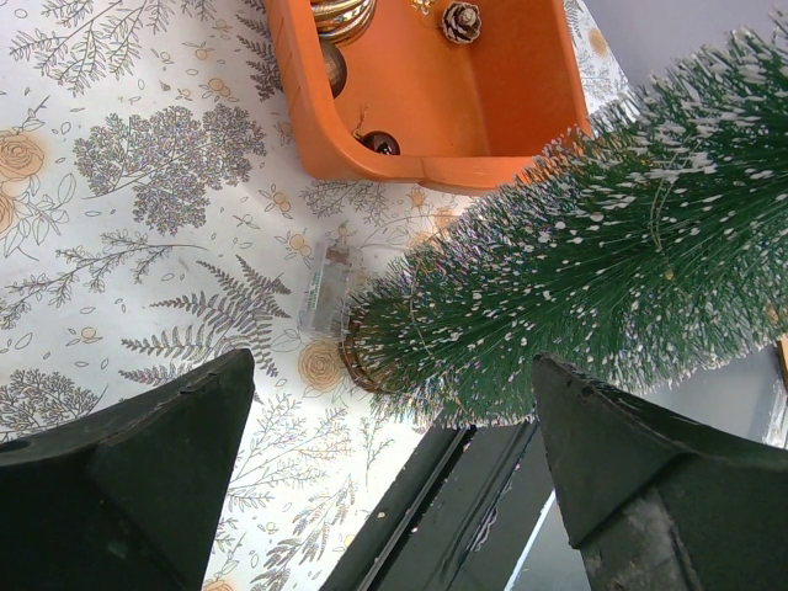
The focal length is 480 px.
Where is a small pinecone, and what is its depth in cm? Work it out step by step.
Position in the image: (461, 21)
Edges: (442, 22), (480, 22)
Span in pixels = 480 − 442 = 38 px
Physical span ≈ 3.8 cm
Depth = focal length × physical span / span in pixels = 480 × 3.8 / 38 = 48.0 cm
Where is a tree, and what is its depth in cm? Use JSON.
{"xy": [631, 261], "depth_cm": 15.6}
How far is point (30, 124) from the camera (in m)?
0.29
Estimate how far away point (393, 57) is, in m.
0.45
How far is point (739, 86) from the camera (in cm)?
11.9
